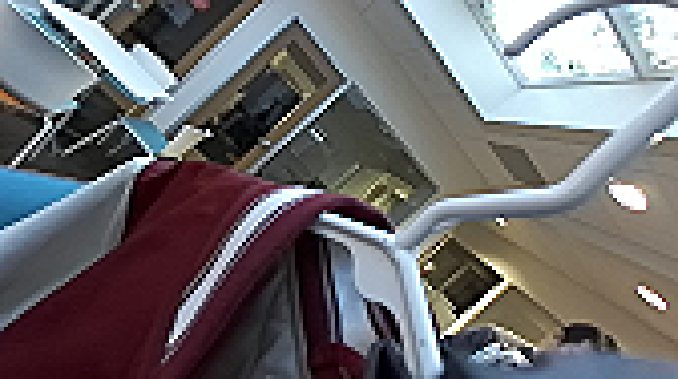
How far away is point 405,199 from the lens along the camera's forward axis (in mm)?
4575

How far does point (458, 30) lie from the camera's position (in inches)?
141.37

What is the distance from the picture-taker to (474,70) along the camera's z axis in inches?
144.91
